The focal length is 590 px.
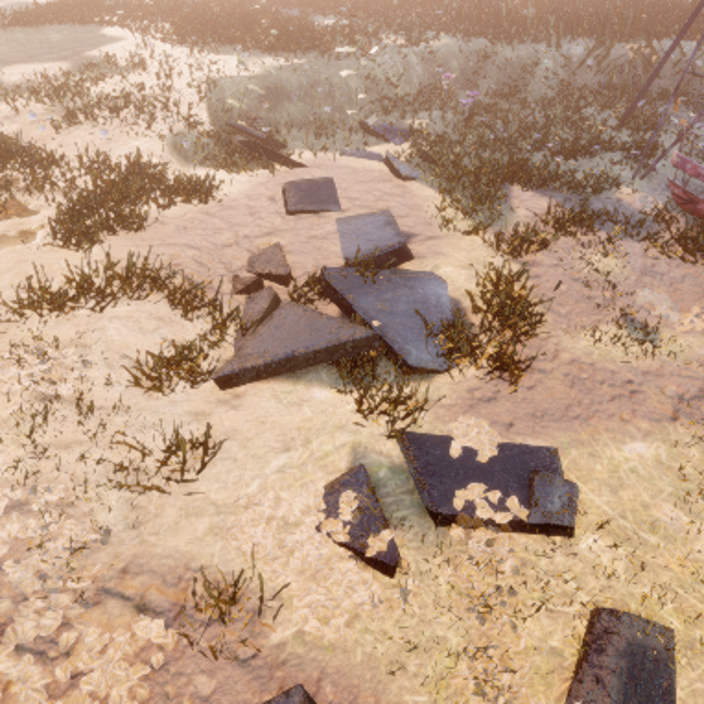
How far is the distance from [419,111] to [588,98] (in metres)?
5.01

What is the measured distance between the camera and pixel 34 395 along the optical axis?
6583 millimetres

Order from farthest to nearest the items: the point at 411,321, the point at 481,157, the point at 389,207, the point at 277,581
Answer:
the point at 481,157, the point at 389,207, the point at 411,321, the point at 277,581

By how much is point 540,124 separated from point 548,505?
40.7ft

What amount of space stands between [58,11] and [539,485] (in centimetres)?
2312

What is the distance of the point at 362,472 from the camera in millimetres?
5723

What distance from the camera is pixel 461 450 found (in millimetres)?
6068

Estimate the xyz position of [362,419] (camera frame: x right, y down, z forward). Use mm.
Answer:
(137, 747, 6547)

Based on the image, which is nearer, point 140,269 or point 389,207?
point 140,269

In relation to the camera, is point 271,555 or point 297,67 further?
point 297,67

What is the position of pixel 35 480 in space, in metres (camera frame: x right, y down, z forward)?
(-2.90, 1.19, 5.68)

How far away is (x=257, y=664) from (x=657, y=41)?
21268 millimetres

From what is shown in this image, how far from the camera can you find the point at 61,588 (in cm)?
497

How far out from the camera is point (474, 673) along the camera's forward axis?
4.34 m

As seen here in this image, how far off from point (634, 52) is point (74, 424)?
59.6 ft

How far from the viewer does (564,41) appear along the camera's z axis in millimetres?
18258

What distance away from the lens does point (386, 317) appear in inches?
305

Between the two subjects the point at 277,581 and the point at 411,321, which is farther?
the point at 411,321

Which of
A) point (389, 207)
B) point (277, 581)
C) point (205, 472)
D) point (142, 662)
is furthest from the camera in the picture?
point (389, 207)

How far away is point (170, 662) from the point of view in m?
4.54

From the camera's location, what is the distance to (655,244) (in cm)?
959

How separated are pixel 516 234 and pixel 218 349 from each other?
517cm

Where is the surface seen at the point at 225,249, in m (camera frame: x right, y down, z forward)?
(-2.01, -1.66, 9.77)
